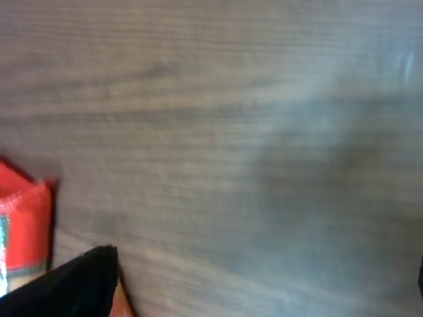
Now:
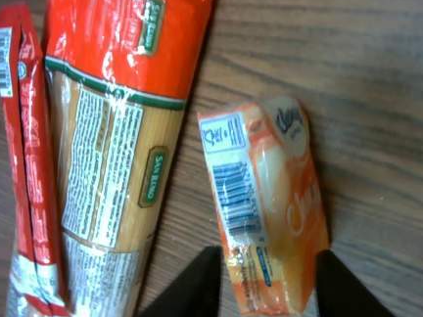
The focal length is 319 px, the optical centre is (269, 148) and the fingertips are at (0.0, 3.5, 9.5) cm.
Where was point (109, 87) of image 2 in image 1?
out of view
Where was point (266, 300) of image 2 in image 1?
out of view
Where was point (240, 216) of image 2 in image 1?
out of view
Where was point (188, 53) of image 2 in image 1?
[35, 238]
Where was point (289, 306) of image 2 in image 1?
out of view
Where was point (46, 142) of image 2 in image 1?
out of view
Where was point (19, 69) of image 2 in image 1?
out of view
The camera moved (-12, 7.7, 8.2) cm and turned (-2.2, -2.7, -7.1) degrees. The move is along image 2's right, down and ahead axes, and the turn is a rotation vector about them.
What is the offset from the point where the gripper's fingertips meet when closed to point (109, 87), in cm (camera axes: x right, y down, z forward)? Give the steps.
Match in image 1: out of view, so can't triangulate
Estimated depth ≈ 14.0 cm
Right of the camera = (x − centre x) × depth / focal length = (109 − 269) × 14.0 / 319 = -7.0 cm
Down from the camera = (y − centre y) × depth / focal length = (87 − 148) × 14.0 / 319 = -2.7 cm
Offset = (right, down, depth) − fingertips = (-7.0, -2.7, 14.0) − (0.0, 3.5, 9.5) = (-7.0, -6.2, 4.5) cm
Would the fingertips close on that exact spot? no
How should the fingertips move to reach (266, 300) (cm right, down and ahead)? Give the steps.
Match in image 1: out of view, so can't triangulate
Estimated depth ≈ 10.7 cm
Right of the camera = (x − centre x) × depth / focal length = (266 − 269) × 10.7 / 319 = -0.1 cm
Down from the camera = (y − centre y) × depth / focal length = (300 − 148) × 10.7 / 319 = 5.1 cm
Offset = (right, down, depth) − fingertips = (-0.1, 5.1, 10.7) − (0.0, 3.5, 9.5) = (-0.1, 1.6, 1.2) cm
Would the fingertips close on that exact spot? no
